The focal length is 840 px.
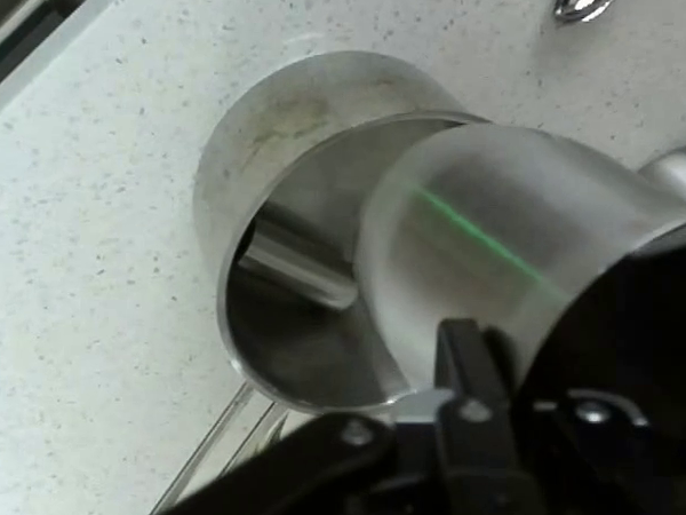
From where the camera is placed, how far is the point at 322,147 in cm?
34.1

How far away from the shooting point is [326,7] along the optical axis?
0.419 metres

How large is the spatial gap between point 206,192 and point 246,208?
0.061 metres

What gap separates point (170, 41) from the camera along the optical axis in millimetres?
403

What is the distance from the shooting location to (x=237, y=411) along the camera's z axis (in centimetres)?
54.1

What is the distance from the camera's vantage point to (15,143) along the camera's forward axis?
40.4 centimetres

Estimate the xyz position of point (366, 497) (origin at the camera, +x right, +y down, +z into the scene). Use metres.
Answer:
(0.003, 0.033, 0.116)

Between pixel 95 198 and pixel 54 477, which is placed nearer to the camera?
pixel 95 198

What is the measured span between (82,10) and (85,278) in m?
0.140

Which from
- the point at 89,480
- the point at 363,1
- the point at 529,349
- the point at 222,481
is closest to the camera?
the point at 222,481

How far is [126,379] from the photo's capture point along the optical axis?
50.0cm

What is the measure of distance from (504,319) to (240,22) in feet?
0.948

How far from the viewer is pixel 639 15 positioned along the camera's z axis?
482 millimetres

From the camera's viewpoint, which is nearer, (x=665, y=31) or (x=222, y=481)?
(x=222, y=481)

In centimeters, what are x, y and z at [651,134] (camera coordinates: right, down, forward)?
(19.3, -7.7, 53.3)

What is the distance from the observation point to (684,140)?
54.4 cm

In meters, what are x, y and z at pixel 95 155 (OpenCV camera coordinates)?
(-0.124, -0.051, 0.419)

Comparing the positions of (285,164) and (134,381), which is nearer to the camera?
(285,164)

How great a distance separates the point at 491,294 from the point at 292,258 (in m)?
0.291

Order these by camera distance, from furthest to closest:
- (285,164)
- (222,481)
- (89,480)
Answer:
1. (89,480)
2. (285,164)
3. (222,481)

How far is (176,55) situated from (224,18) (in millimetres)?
29

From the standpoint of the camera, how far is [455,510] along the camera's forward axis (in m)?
0.095
